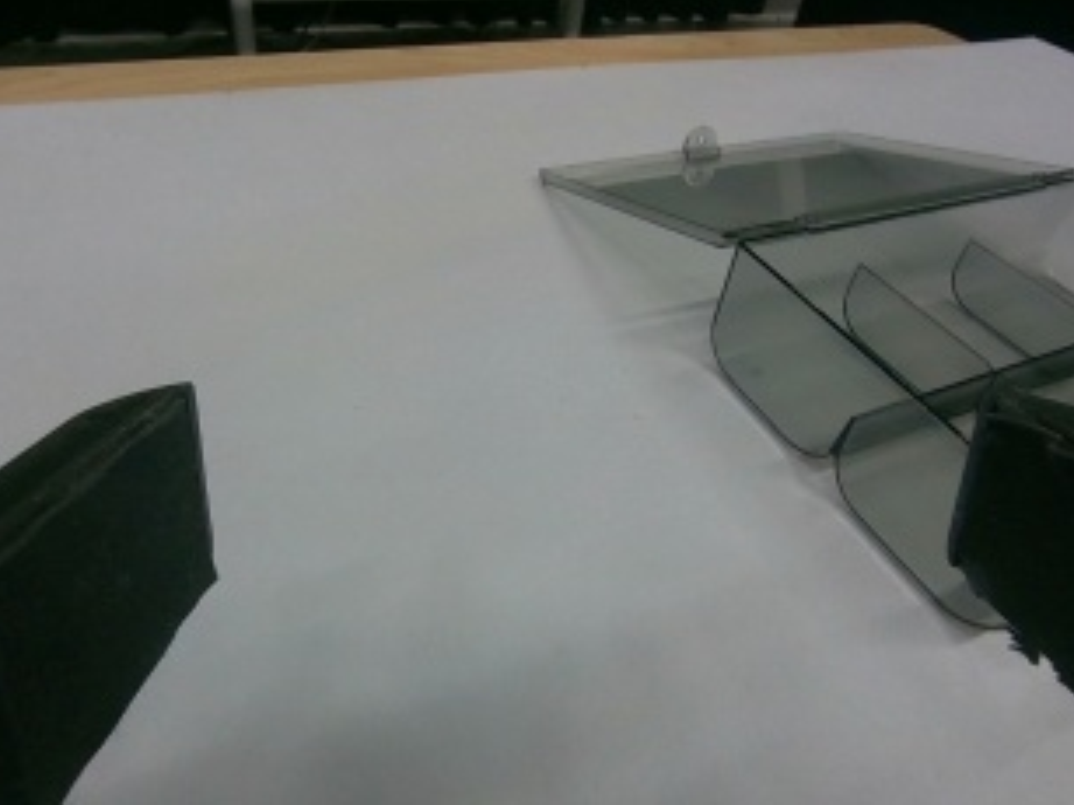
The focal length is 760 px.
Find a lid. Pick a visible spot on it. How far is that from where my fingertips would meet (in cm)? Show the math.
Where the fingertips would meet: at (572, 436), depth: about 11.4 cm
Lid: at (750, 190), depth: about 34.5 cm
Forward = object depth - fingertip depth = 34.5 - 11.4 = 23.1 cm
Right of the fingertips: about 10.1 cm
Down from the fingertips: about -9.6 cm
Straight-line distance = sqrt(forward^2 + right^2 + down^2) = sqrt(23.1^2 + 10.1^2 + (-9.6)^2) = 27.0 cm
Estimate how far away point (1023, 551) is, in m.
0.077
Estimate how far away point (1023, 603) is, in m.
0.078
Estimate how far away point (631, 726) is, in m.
0.164
